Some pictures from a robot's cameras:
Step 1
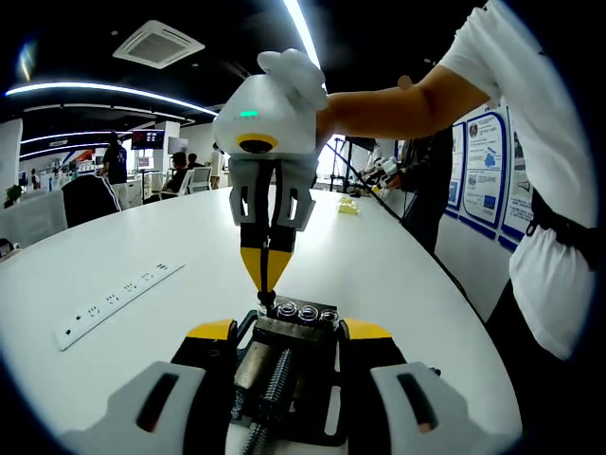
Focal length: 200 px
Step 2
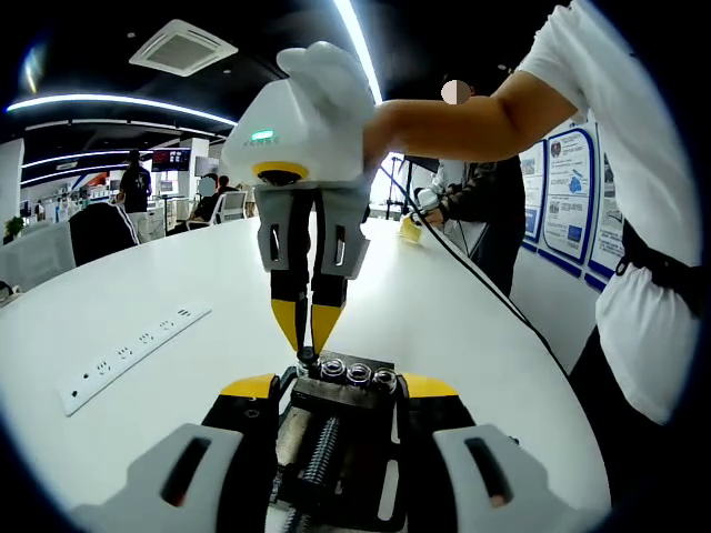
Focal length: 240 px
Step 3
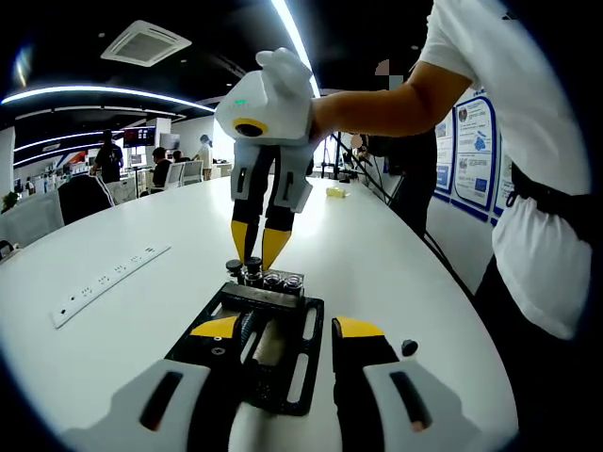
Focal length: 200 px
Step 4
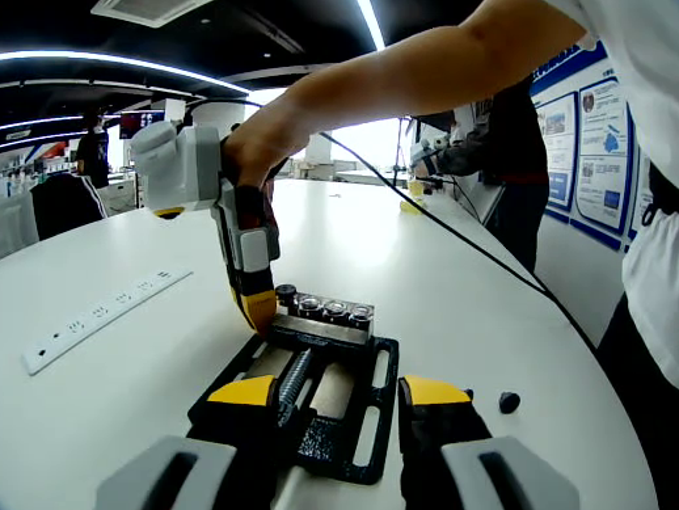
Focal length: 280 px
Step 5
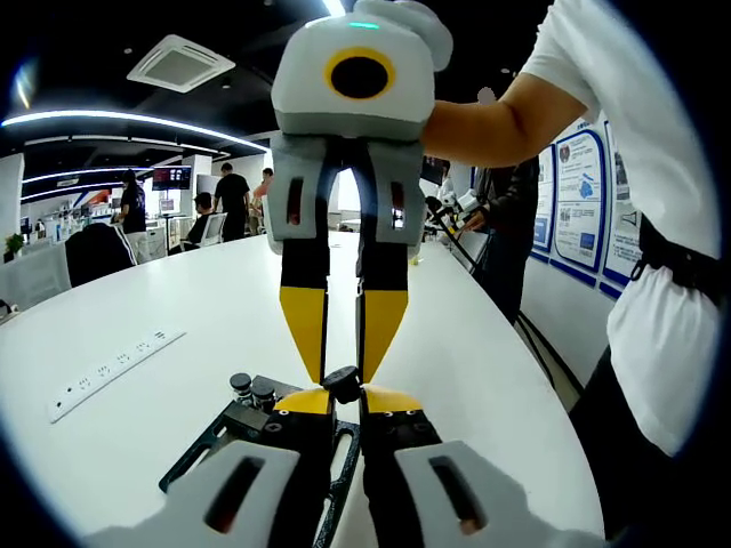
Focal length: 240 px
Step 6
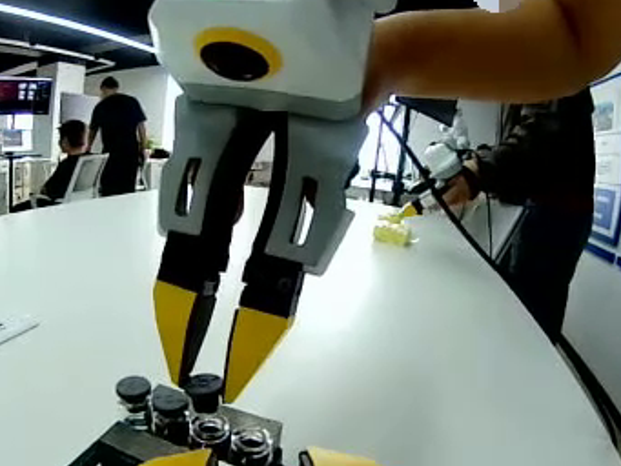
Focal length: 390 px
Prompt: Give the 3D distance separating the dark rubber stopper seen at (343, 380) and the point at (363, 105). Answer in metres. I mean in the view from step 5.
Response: 0.128 metres

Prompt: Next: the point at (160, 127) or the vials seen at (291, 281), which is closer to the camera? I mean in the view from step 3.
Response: the vials seen at (291, 281)

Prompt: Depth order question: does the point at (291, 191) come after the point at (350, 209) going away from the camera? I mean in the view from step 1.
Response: no

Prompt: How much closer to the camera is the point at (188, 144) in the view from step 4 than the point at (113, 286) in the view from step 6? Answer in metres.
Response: 0.270 metres

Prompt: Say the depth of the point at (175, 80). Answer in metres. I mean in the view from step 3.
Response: 2.886 metres

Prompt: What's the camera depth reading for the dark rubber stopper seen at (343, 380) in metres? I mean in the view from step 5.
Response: 0.107 metres

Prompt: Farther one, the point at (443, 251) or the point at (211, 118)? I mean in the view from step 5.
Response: the point at (211, 118)

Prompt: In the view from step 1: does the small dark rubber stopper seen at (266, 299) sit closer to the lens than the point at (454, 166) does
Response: yes

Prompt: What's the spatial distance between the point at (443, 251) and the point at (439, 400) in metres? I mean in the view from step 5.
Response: 1.185 metres

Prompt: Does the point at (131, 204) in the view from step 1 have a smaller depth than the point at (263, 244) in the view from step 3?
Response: no

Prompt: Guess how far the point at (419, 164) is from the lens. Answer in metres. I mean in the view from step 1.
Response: 0.789 metres

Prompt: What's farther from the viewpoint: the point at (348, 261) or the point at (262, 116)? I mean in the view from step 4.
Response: the point at (348, 261)

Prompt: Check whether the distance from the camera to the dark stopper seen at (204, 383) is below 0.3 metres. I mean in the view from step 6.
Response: yes

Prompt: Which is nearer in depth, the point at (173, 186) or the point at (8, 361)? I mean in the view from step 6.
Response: the point at (173, 186)

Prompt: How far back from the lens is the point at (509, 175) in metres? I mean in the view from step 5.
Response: 0.772 metres

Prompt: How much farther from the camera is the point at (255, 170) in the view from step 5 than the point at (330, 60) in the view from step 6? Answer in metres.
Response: 5.450 metres

